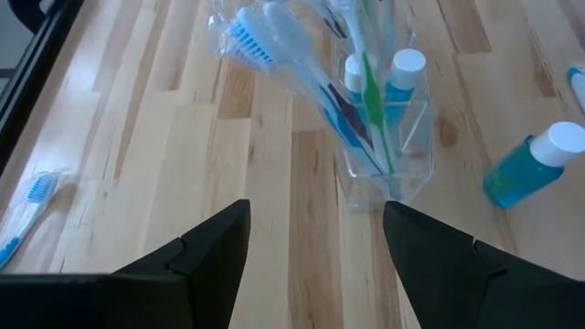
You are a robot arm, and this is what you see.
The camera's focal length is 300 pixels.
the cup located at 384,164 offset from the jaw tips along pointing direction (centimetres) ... 11
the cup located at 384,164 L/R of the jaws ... right
